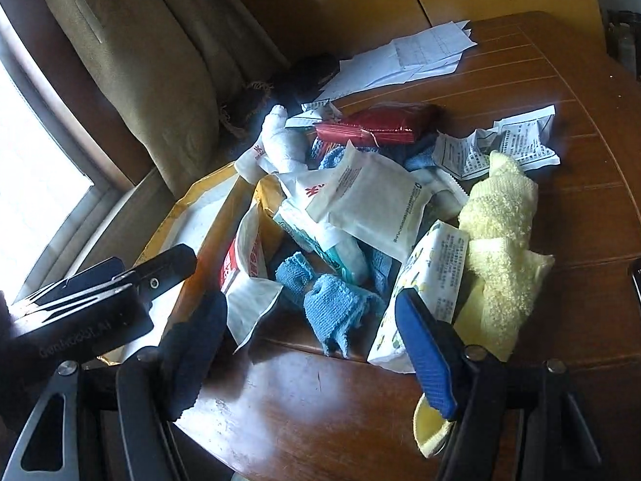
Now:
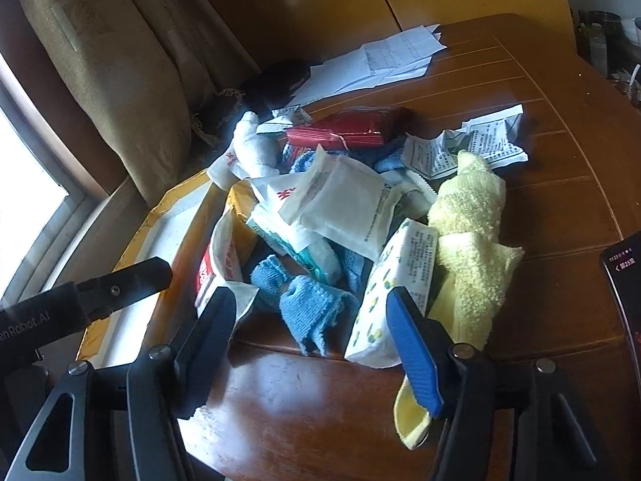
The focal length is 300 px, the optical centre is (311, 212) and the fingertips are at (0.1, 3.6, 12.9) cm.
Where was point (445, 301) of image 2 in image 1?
[473, 308]
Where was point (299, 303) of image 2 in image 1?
[323, 302]
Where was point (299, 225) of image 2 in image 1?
[327, 223]
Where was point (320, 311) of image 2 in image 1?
[344, 312]
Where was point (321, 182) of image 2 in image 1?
[351, 179]
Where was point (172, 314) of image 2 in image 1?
[195, 308]
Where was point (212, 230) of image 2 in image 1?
[238, 224]
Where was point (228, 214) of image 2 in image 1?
[254, 209]
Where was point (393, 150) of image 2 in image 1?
[424, 148]
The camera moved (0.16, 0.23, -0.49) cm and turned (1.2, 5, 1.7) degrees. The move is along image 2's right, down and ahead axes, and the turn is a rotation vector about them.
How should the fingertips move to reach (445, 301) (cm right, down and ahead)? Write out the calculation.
Same point in image 1: (473, 308)
Lens distortion: too large to triangulate
Estimated depth ~ 13.9 cm
Right of the camera ~ 7.0 cm
Down from the camera ~ 4.6 cm
Offset = (right, down, depth) - fingertips = (7.0, 4.6, 13.9) - (0.1, 3.6, 12.9) = (6.9, 1.0, 1.0) cm
Is that point where the fingertips would close? no
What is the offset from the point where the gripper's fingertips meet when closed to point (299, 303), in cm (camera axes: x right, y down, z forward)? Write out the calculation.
Same point in image 1: (323, 302)
Lens distortion: small
Without the rotation = (323, 302) rotated by (-1.2, -5, -1.7) degrees = (300, 309)
Shift in y = 309 - 303 = 6 px, too small to triangulate
Estimated depth ~ 18.7 cm
Right of the camera = (x - centre x) * depth / focal length = (299 - 311) * 18.7 / 300 = -0.7 cm
Down from the camera = (y - centre y) * depth / focal length = (303 - 212) * 18.7 / 300 = 5.7 cm
Offset = (right, down, depth) - fingertips = (-0.7, 5.7, 18.7) - (0.1, 3.6, 12.9) = (-0.8, 2.1, 5.8) cm
Is that point where the fingertips would close? no
